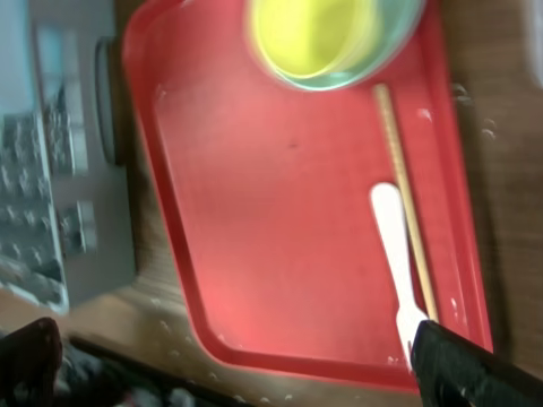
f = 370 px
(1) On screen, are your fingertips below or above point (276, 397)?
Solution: above
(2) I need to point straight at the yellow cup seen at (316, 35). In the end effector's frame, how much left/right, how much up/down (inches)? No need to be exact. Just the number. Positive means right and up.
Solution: [2, 3]
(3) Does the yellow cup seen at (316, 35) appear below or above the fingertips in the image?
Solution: above
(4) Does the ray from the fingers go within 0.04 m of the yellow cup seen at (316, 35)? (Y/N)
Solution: N
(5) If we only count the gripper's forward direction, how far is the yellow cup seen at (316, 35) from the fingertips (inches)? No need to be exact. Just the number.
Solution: 7
